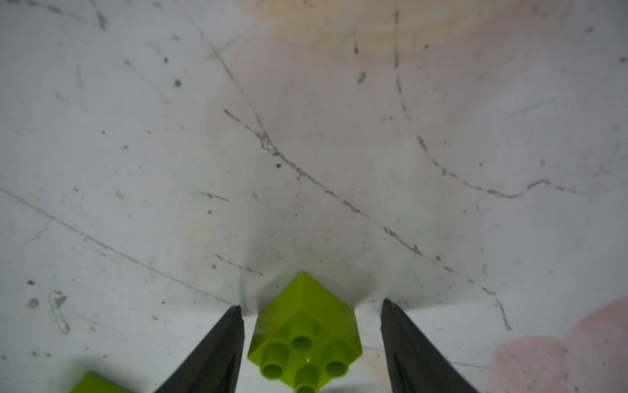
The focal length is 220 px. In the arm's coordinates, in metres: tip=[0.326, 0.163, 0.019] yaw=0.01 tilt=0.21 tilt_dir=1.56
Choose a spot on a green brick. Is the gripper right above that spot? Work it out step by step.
Green brick: at (304, 327)
Going straight down, the gripper lands at: (312, 319)
Gap right in the image ≈ -0.003 m
Gap up in the image ≈ 0.013 m, after correcting for the viewing angle (in raw pixels, the point is below the landing spot)
Image right, in the arm's axes = (cos(yaw), sin(yaw)) = (cos(0.01), sin(0.01)) = (1.000, 0.010)
Image up, in the arm's axes = (-sin(yaw), cos(yaw)) = (-0.010, 1.000)
Move = gap right × image right + gap up × image up = -0.003 × (1.000, 0.010) + 0.013 × (-0.010, 1.000) = (-0.003, 0.013) m
Goal = tip + move = (0.326, 0.163) + (-0.003, 0.013) = (0.323, 0.176) m
Length of the move = √((-0.003)² + 0.013²) = 0.013 m
Lined up (within 0.02 m)? 0.013 < 0.02, so yes
